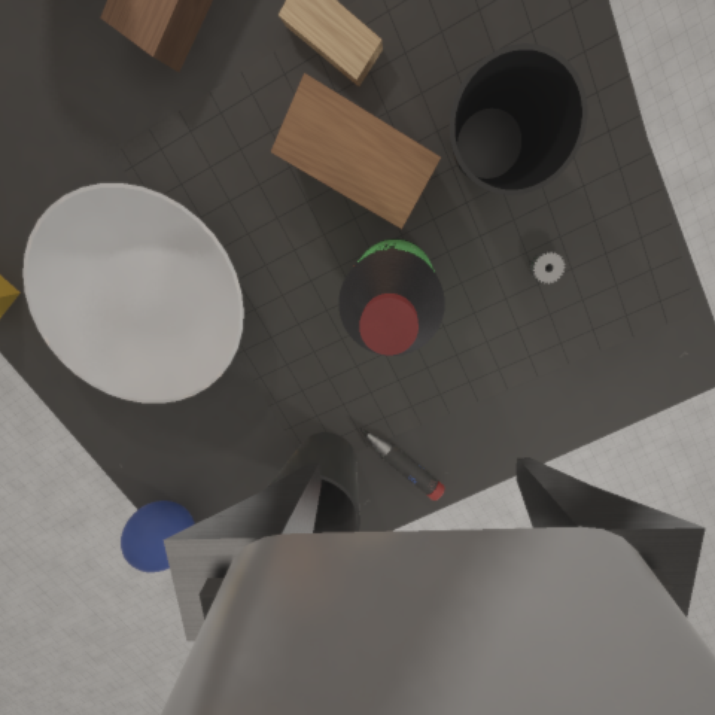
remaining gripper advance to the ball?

~203 millimetres

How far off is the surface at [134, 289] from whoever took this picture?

~396 millimetres

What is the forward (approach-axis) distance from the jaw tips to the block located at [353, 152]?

~181 millimetres

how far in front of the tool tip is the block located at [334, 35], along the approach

~225 millimetres

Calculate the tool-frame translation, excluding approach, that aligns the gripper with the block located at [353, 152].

left 36 millimetres; up 130 millimetres

